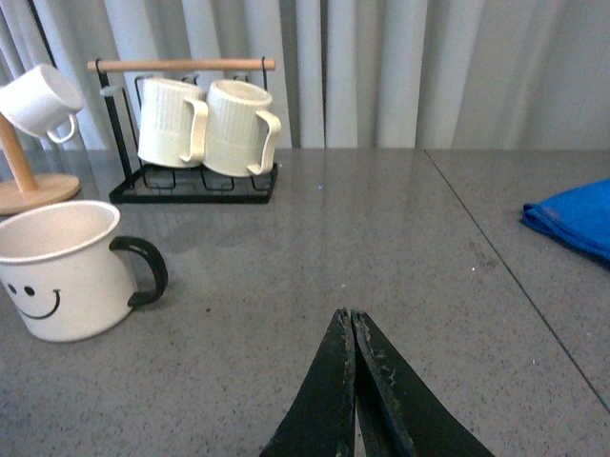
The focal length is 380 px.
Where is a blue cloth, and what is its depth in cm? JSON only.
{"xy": [572, 220], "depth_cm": 43.3}
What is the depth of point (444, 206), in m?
0.518
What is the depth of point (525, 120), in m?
0.754
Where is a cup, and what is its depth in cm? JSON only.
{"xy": [68, 268], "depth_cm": 27.1}
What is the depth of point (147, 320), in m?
0.328
